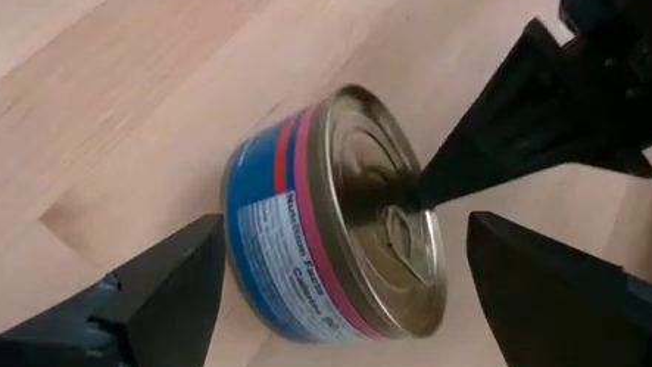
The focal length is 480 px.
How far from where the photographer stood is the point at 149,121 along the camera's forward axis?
0.624ft

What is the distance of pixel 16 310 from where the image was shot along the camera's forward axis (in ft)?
0.514

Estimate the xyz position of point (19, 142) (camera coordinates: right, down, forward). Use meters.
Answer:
(-0.112, -0.015, 0.167)

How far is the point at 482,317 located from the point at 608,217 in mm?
122

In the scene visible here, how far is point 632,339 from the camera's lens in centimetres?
6.4

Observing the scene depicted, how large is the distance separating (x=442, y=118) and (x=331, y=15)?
8.0 centimetres

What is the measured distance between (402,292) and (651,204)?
24.5 centimetres

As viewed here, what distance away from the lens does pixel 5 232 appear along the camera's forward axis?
159mm

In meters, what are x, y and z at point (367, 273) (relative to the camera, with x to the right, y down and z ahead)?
(0.013, 0.028, 0.154)

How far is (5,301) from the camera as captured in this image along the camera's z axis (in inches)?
6.13

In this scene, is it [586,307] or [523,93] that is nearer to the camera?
[586,307]

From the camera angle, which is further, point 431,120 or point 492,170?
point 431,120

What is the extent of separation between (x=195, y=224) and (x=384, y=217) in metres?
0.091

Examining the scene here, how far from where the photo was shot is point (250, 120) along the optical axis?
0.692 ft

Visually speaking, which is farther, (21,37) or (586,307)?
(21,37)

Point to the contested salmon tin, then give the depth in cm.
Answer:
(331, 224), 15.2 cm

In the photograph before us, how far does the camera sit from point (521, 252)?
0.088 meters

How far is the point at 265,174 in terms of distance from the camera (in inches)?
6.72
